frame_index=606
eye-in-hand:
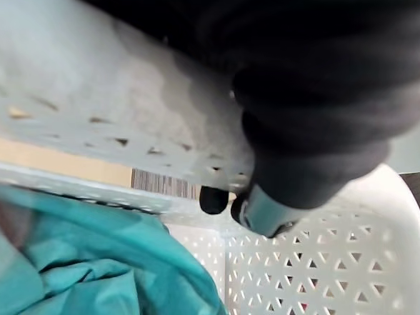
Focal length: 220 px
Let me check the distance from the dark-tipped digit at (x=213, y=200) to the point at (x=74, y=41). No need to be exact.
It comes to 9 cm.
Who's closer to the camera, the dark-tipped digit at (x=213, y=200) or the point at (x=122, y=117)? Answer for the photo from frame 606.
I'd say the point at (x=122, y=117).
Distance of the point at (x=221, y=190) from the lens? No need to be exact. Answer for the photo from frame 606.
Roughly 11 cm.
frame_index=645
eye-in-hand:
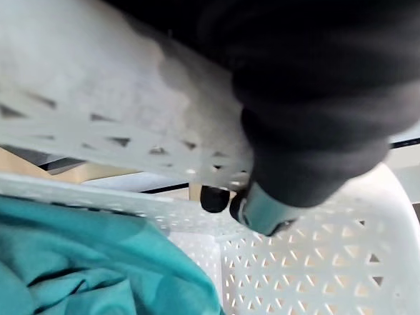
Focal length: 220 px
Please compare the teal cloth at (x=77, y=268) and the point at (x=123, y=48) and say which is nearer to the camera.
The point at (x=123, y=48), I think.
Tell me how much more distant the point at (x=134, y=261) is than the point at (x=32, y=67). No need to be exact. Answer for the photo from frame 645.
It's 11 cm deeper.
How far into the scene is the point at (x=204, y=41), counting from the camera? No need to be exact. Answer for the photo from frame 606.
The camera is 5 cm from the point at (x=204, y=41).
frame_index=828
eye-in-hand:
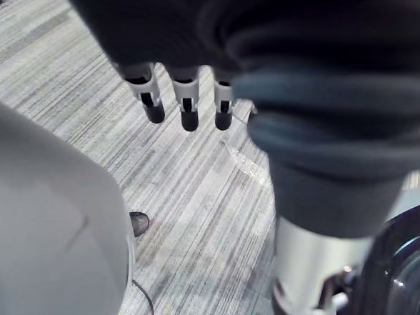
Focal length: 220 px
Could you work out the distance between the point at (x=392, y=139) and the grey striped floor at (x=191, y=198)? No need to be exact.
It comes to 60 cm.
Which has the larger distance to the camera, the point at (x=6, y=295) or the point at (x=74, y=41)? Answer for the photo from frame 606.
My answer is the point at (x=6, y=295).
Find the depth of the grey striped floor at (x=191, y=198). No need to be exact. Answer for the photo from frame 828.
The grey striped floor at (x=191, y=198) sits about 62 cm away.
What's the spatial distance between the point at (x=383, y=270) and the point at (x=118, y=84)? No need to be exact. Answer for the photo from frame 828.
I get 79 cm.
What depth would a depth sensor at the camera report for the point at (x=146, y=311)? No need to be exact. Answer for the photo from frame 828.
It's about 51 cm away.
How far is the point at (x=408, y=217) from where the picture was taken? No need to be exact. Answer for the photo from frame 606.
About 10 cm.
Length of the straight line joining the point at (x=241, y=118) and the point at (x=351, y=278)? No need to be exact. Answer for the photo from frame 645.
Around 12 cm.
